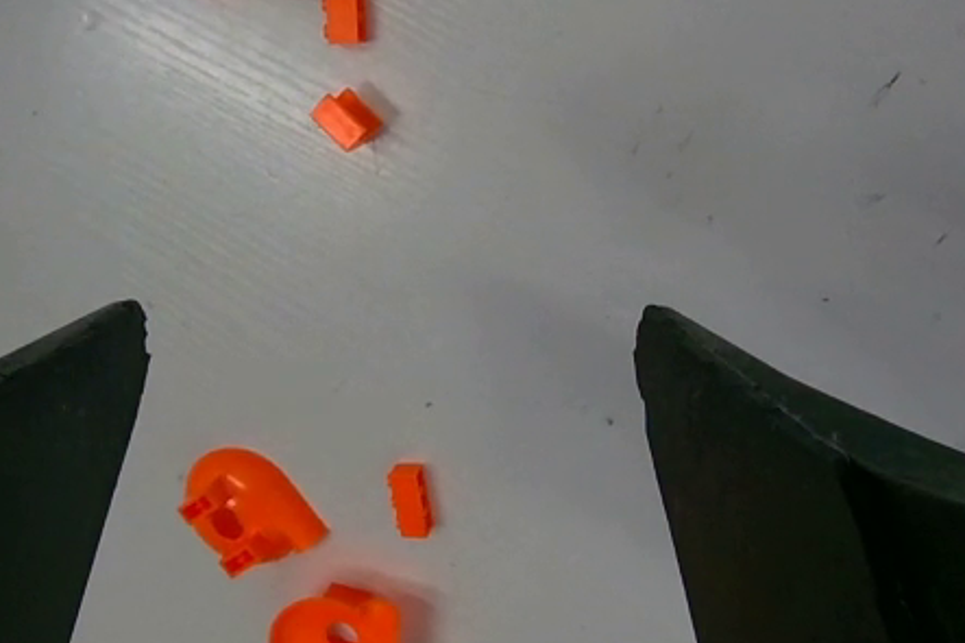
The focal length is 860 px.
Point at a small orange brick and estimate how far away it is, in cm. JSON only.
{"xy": [349, 123], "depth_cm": 25.0}
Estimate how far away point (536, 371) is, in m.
0.267
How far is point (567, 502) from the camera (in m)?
0.275
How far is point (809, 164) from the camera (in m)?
0.229
